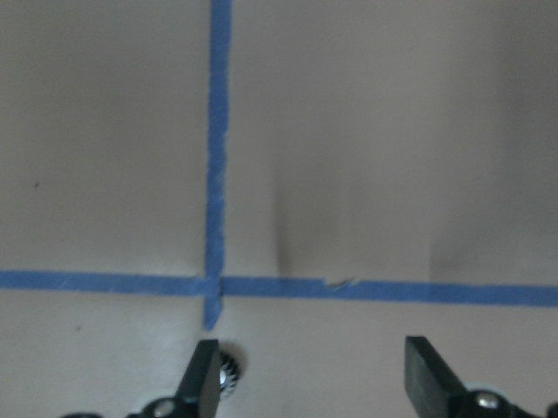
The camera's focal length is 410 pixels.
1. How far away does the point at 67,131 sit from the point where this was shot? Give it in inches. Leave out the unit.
7.9
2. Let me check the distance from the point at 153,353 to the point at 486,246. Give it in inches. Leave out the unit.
6.8
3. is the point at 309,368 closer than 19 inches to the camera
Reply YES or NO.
YES
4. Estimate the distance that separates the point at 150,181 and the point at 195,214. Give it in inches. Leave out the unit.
1.1
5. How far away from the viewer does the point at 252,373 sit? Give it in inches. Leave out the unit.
8.1
